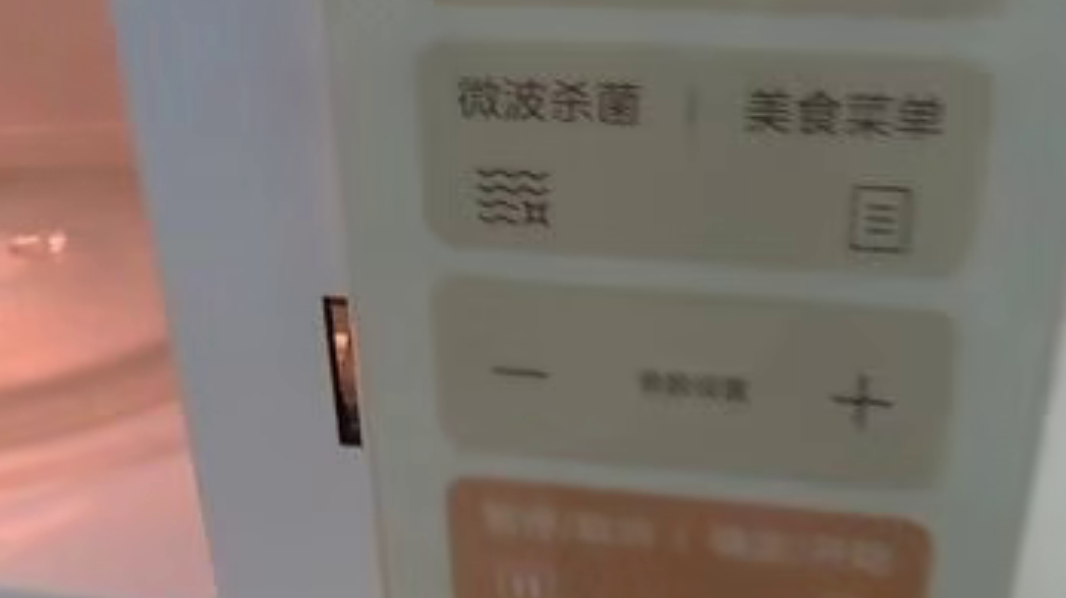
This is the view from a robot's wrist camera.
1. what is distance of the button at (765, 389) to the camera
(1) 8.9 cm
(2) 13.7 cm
2
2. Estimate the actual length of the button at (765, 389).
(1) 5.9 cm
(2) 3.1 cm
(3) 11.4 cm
1
